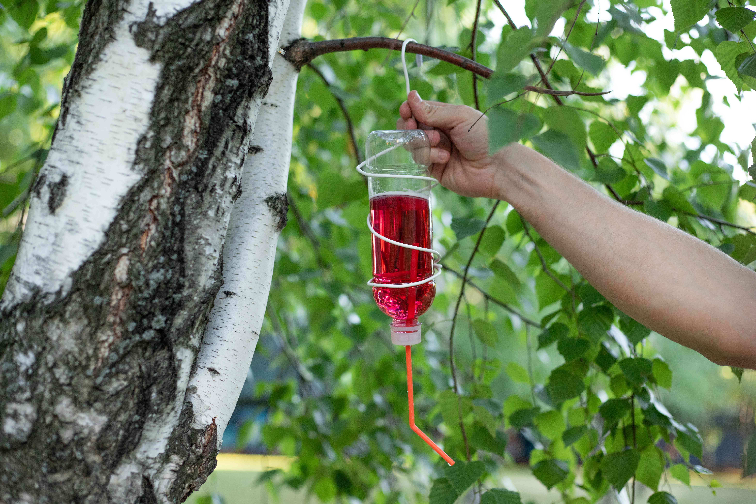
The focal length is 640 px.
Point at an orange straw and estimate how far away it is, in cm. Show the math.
Location: (412, 411)
Endpoints: (404, 348), (450, 464)
Apparent size = √((450 − 404)² + (464 − 348)²) = 125 px
Physical size ≈ 12.6 cm
Depth = focal length × physical size ÷ apparent size = 640 × 12.6 ÷ 125 = 64.5 cm
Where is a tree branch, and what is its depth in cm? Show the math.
Location: (320, 48)
Endpoints: (283, 48), (492, 70)
Apparent size = √((492 − 283)² + (70 − 48)²) = 210 px
Physical size ≈ 21.3 cm
Depth = focal length × physical size ÷ apparent size = 640 × 21.3 ÷ 210 = 64.9 cm
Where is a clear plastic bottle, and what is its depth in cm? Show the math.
Location: (401, 227)
Endpoints: (397, 131), (406, 344)
Apparent size = √((406 − 397)² + (344 − 131)²) = 213 px
Physical size ≈ 21.7 cm
Depth = focal length × physical size ÷ apparent size = 640 × 21.7 ÷ 213 = 65.2 cm
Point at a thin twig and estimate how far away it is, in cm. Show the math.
Location: (454, 326)
Endpoints: (467, 460), (497, 202)
Apparent size = √((497 − 467)² + (460 − 202)²) = 260 px
Physical size ≈ 29.7 cm
Depth = focal length × physical size ÷ apparent size = 640 × 29.7 ÷ 260 = 73.1 cm
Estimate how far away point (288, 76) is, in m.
0.617
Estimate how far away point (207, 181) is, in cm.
48.6
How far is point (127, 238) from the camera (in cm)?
45.3
